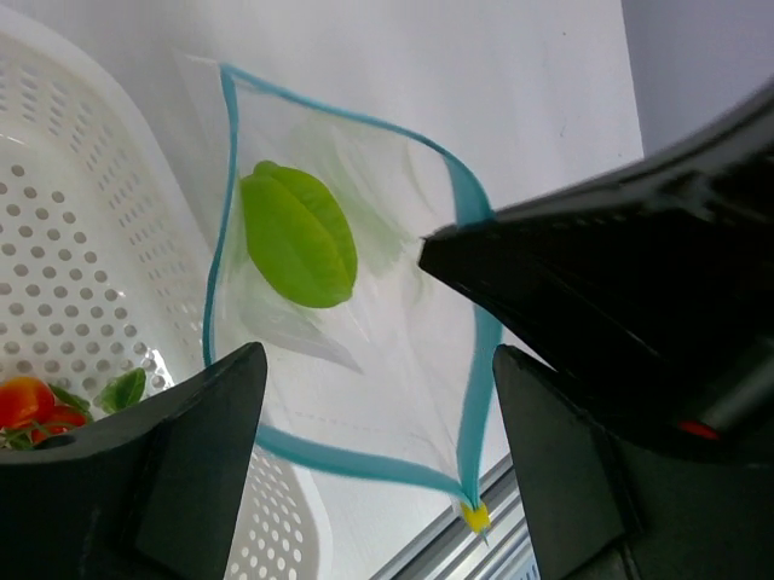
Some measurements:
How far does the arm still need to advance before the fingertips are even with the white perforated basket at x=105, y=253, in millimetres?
109 millimetres.
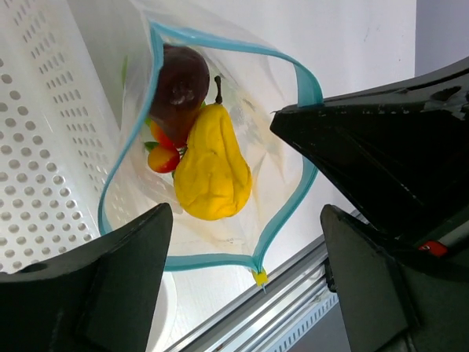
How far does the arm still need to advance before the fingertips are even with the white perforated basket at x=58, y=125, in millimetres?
102 millimetres.
